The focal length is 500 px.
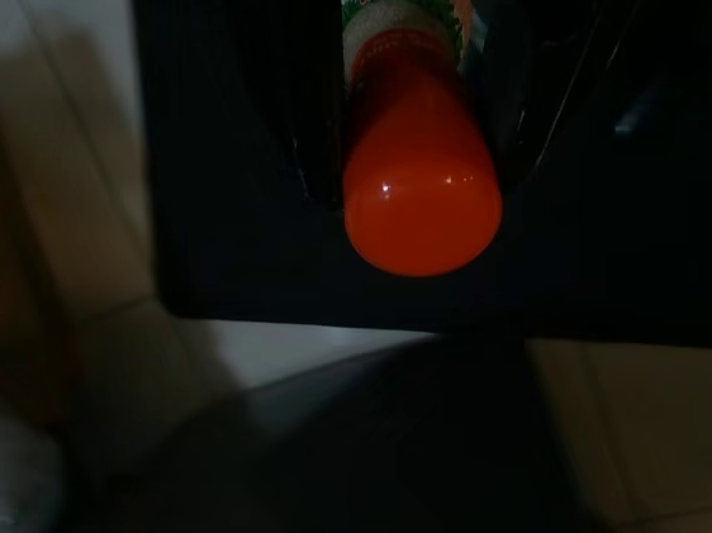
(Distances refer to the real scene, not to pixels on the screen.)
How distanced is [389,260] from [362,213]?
1.1 centimetres

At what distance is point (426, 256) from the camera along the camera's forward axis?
0.08 meters

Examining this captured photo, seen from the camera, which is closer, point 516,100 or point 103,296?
point 516,100

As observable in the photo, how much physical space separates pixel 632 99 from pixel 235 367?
2.239 feet

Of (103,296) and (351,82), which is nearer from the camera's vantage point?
(351,82)

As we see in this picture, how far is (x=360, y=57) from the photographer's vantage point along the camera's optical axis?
100mm

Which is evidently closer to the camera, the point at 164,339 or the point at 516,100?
the point at 516,100

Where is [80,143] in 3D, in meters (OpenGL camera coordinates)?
(-0.416, 0.186, -0.763)

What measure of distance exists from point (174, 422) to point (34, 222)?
401 millimetres

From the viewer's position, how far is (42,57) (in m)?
0.73

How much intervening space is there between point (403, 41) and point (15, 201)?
895mm

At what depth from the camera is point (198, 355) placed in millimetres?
829

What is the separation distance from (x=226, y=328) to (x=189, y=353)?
8.3 centimetres

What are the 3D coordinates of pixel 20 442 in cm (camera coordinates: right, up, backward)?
(-37.6, -19.8, -56.5)

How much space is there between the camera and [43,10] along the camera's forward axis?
2.332 ft

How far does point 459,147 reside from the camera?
0.07m

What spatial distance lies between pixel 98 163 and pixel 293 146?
0.80m

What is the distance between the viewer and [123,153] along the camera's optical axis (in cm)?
75.2

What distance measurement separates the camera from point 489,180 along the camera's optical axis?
0.07m

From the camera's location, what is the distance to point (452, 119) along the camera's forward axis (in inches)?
2.97

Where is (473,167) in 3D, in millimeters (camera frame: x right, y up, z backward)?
(16, 14, -70)

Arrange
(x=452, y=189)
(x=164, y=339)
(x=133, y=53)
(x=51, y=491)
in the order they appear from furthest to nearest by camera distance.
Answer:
(x=164, y=339)
(x=133, y=53)
(x=51, y=491)
(x=452, y=189)

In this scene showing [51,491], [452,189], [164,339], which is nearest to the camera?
[452,189]
